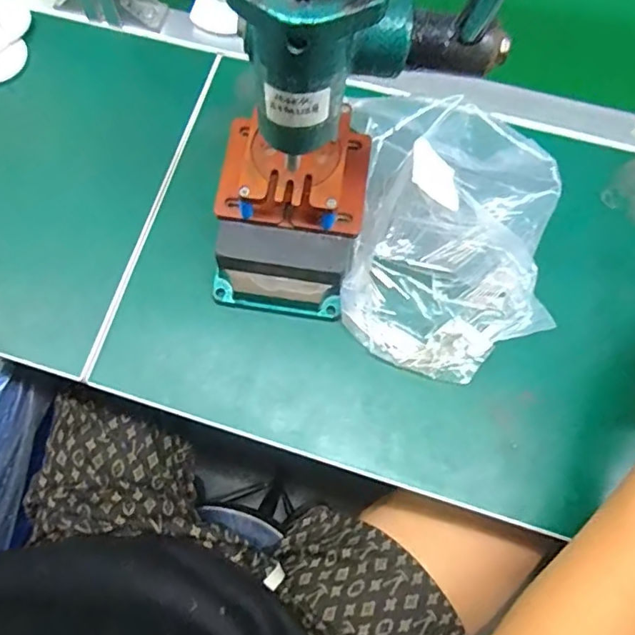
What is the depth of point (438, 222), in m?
0.397
